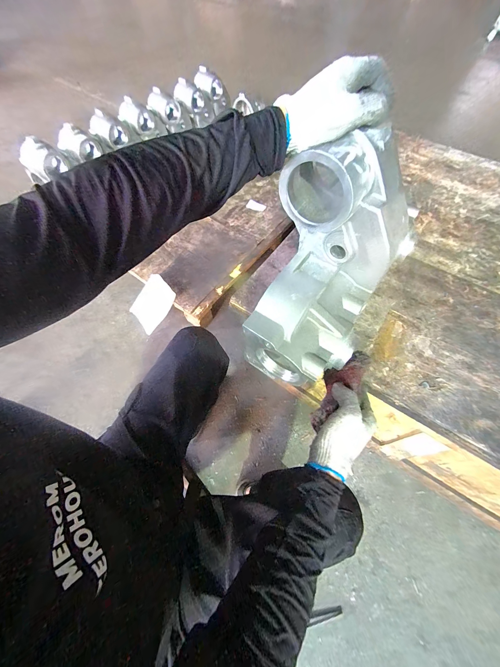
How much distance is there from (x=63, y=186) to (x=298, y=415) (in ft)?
3.107

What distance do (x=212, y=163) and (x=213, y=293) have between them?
85.5 centimetres

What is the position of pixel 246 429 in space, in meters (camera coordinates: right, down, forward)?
(-0.013, 0.361, 0.977)

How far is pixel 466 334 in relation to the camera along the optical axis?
54.1 centimetres

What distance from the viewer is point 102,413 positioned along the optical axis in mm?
1003

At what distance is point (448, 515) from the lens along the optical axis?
0.857 metres

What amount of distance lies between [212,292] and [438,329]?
815 mm

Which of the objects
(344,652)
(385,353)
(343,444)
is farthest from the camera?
(344,652)

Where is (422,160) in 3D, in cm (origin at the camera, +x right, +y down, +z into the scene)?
(56.9, -57.2, 86.1)

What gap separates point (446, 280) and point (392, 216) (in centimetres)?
38.1

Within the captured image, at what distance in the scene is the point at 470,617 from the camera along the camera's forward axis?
2.480 ft

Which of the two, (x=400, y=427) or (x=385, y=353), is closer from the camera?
(x=385, y=353)

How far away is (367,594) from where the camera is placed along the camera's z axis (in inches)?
30.72

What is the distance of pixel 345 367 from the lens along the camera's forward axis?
0.411 meters

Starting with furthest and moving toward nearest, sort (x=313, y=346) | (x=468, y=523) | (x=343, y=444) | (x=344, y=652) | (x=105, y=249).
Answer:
(x=468, y=523) > (x=344, y=652) > (x=313, y=346) > (x=343, y=444) > (x=105, y=249)

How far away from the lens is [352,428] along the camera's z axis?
34.0 centimetres

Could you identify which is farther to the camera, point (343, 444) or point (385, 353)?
point (385, 353)

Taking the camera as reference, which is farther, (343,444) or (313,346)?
(313,346)

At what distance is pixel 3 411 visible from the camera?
251 millimetres

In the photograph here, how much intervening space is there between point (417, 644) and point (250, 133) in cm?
126.2

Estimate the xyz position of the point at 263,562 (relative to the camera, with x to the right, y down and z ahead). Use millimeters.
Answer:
(16, 271, 308)

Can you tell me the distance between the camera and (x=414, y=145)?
899 millimetres

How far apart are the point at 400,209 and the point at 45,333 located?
1438 millimetres
